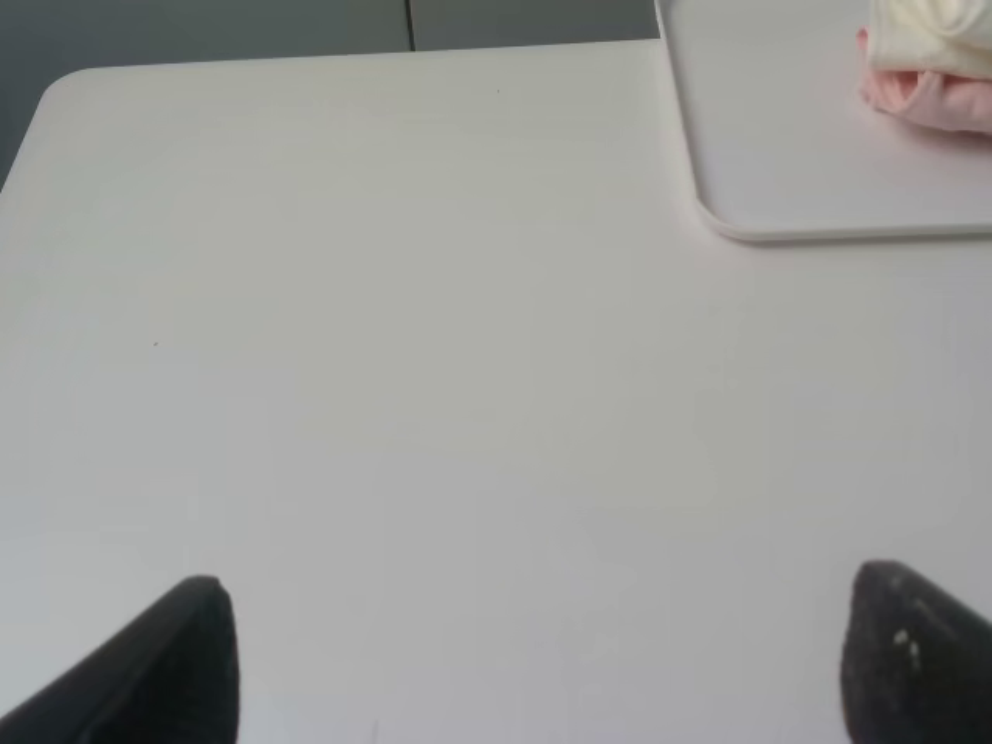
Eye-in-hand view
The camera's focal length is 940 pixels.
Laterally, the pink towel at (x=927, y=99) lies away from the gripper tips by 8.3 in right.
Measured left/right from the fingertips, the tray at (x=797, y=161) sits 6.2 in right.
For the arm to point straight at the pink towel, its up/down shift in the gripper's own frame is 0.7 in up.
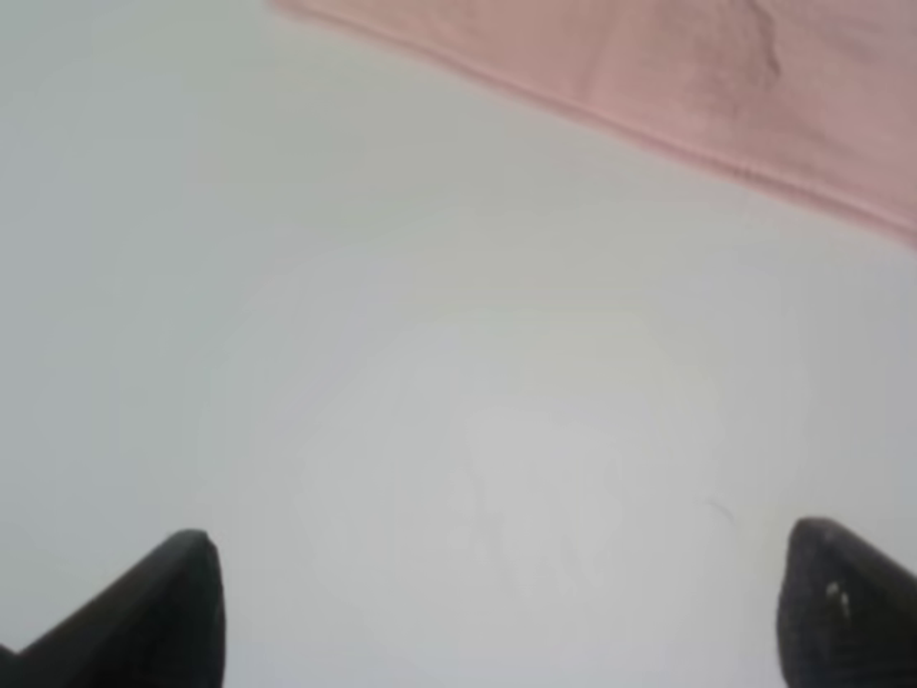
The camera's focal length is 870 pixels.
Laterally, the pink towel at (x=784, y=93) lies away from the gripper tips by 3.6 in right.
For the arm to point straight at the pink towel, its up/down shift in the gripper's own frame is 1.7 in up.
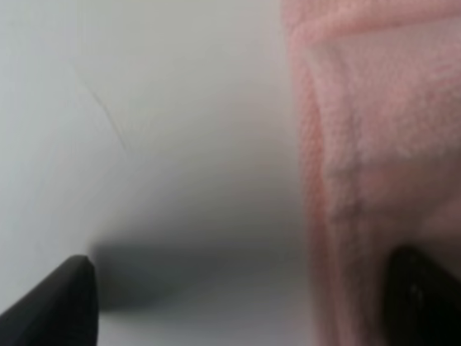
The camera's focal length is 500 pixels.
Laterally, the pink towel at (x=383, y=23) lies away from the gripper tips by 1.2 in right.
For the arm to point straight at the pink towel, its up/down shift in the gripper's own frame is 2.3 in up.
